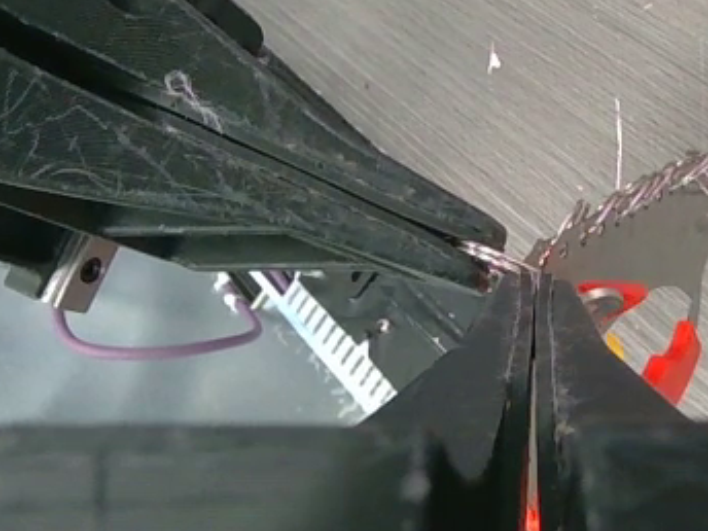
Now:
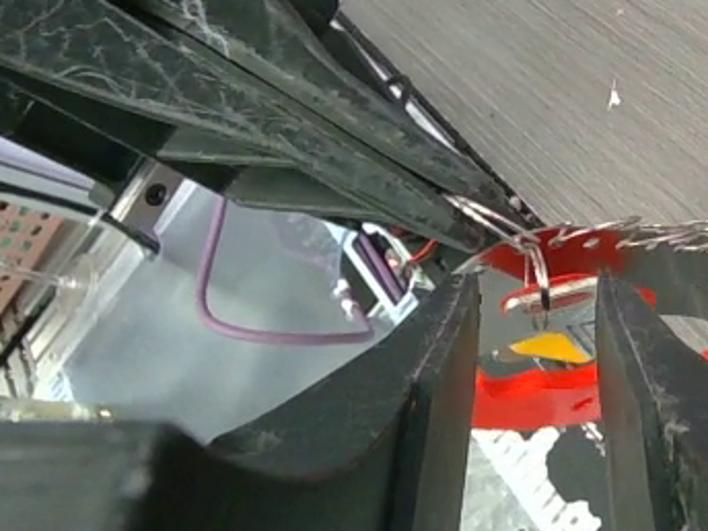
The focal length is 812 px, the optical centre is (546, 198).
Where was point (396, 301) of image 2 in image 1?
[282, 290]
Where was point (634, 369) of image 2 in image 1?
on the gripper
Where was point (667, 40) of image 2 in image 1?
out of view
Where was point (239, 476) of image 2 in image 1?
on the gripper
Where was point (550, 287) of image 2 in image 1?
moved
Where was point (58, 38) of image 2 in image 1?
moved
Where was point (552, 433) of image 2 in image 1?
hidden
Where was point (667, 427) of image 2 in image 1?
on the gripper
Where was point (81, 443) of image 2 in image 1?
on the gripper
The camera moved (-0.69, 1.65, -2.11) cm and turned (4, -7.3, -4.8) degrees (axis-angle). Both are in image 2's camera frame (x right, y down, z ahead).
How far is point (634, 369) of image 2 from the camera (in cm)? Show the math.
Match in image 1: it moves with the camera, so can't triangulate
Estimated depth: about 9.8 cm
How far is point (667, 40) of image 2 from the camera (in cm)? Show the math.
Match in image 1: out of view, so can't triangulate
Estimated depth: about 56.5 cm
